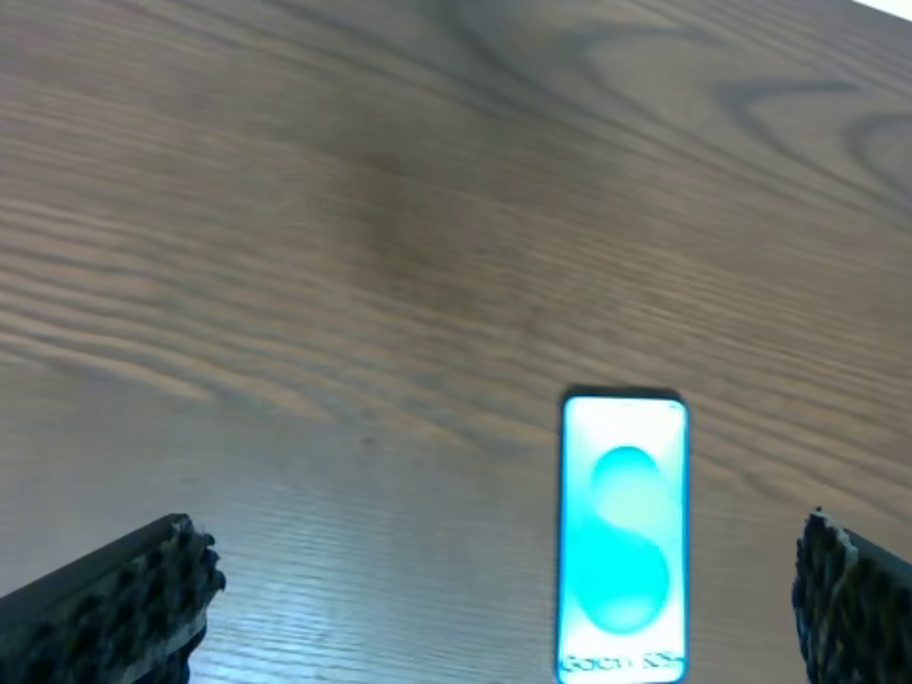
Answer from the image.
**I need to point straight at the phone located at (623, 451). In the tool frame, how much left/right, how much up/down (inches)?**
right 2.5; down 5.5

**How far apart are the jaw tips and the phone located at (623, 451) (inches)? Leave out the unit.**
10.4

